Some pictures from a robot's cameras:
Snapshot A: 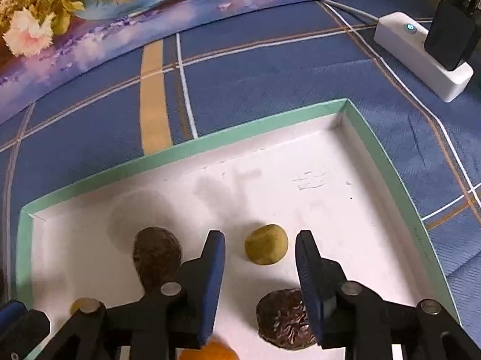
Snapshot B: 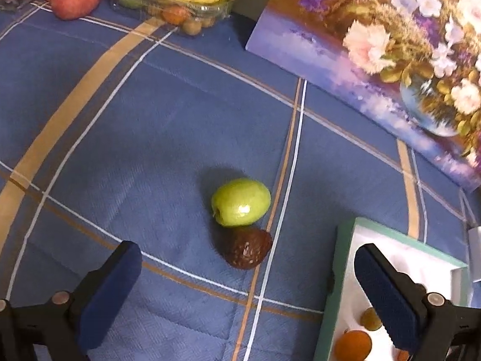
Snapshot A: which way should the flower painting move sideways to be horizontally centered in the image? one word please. right
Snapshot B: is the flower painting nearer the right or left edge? right
